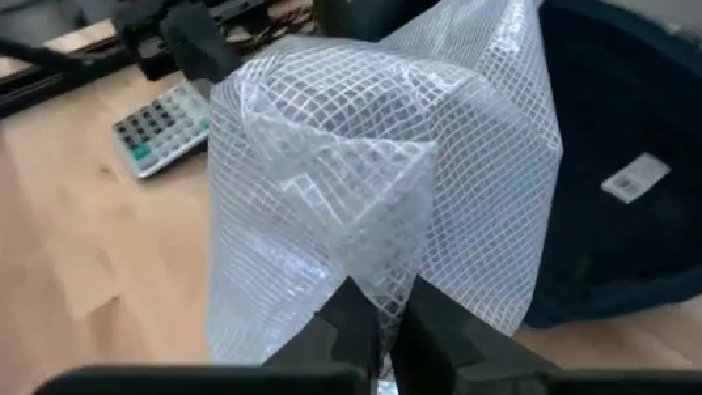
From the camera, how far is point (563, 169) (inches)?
17.3 in
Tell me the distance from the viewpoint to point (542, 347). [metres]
0.324 m
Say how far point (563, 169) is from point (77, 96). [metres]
0.636 m
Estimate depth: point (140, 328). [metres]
0.354 m
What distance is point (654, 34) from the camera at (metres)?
0.388 m
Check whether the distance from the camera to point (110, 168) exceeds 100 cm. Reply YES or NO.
NO
